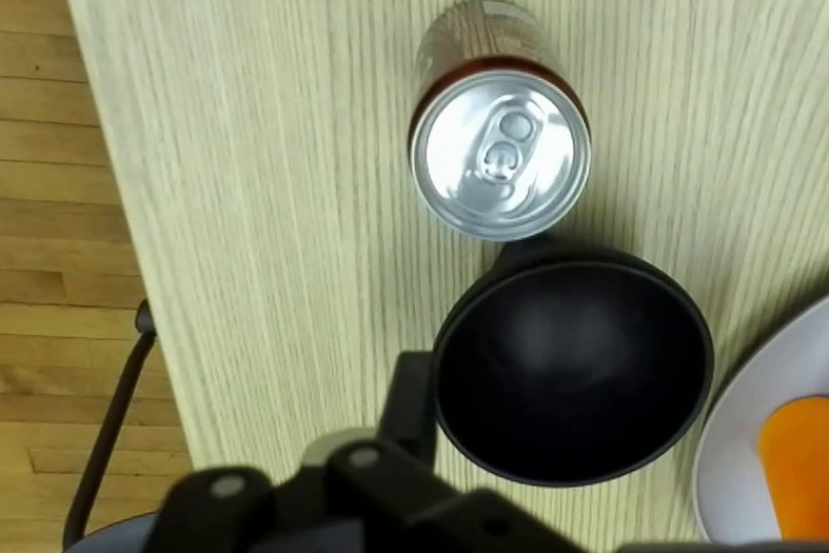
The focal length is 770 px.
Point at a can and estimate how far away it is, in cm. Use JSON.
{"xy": [497, 140], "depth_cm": 22.7}
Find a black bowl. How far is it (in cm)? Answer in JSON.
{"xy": [572, 346], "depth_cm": 37.5}
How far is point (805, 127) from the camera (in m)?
0.342
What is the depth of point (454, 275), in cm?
37.0
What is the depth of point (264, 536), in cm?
10.4
